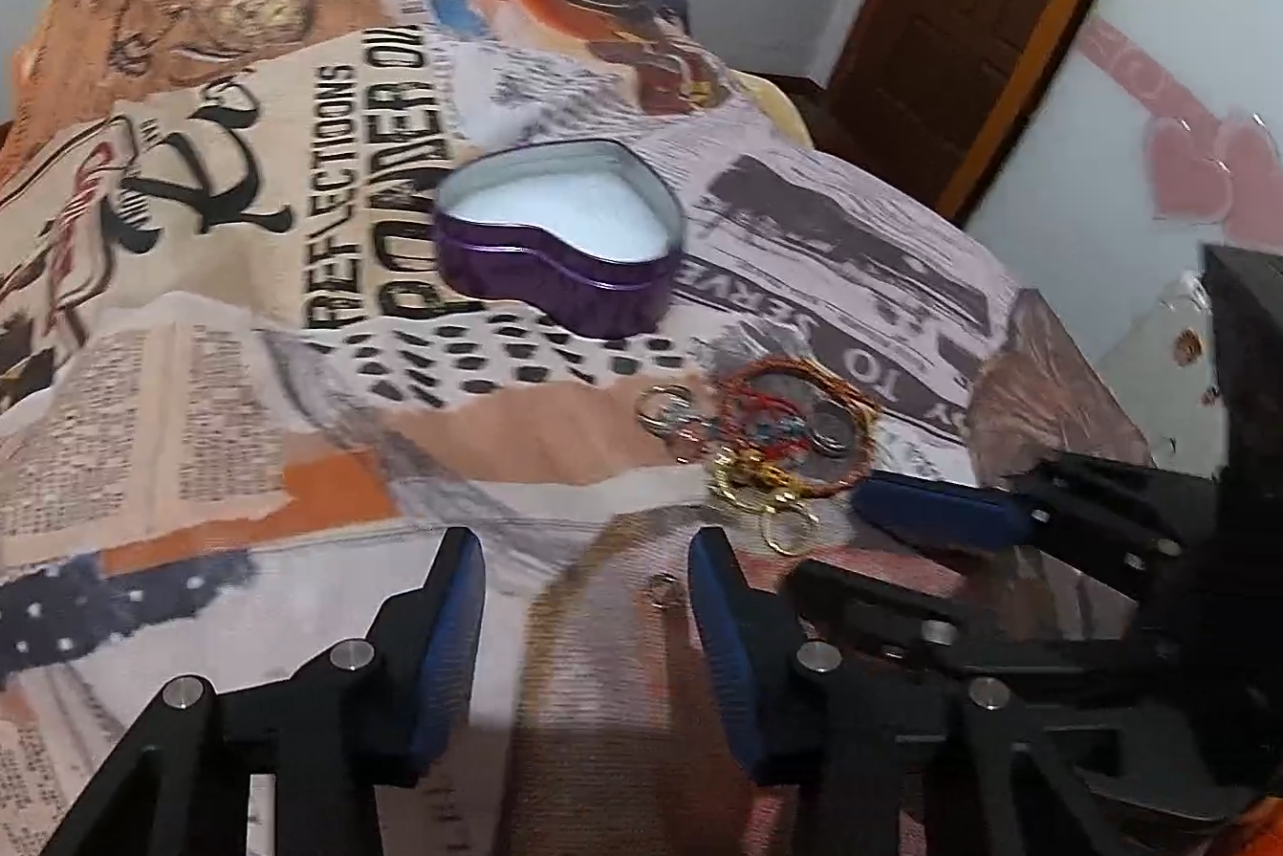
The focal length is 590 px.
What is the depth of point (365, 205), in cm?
23.3
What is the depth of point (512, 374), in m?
0.195
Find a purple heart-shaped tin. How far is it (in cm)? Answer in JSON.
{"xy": [598, 256], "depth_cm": 19.7}
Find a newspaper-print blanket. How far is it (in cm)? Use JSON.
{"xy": [227, 407], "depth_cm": 13.9}
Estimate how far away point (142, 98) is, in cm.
31.7
